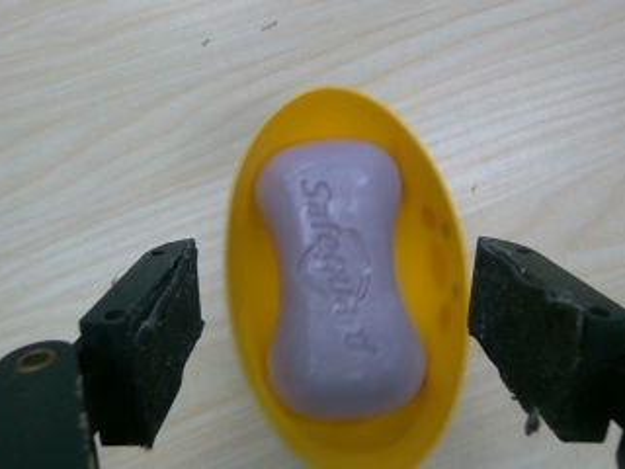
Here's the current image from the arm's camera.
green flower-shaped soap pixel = Not in this picture
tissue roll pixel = Tissue roll not found
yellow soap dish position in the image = (342, 284)
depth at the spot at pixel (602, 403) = 7.0 centimeters
